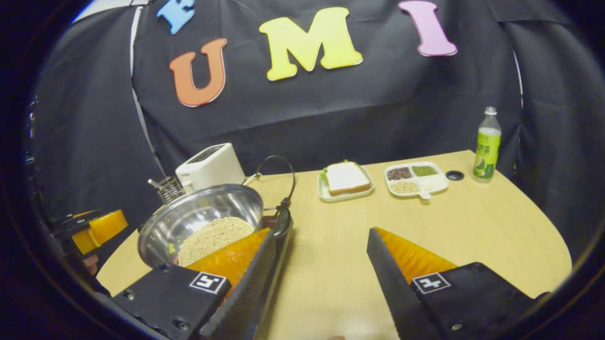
> How far apart are pixel <424, 265> and pixel <339, 112> in real space, point to point? Measure in cm. Reply in plain English.
Just about 70.8 centimetres.
> What is the distance between the camera and pixel <339, 112>? Measure in cm. Reply in plain English.
71.6 centimetres, roughly.
> Check: pixel <260, 245> nearer than 20 centimetres to camera? Reply YES or NO.
YES
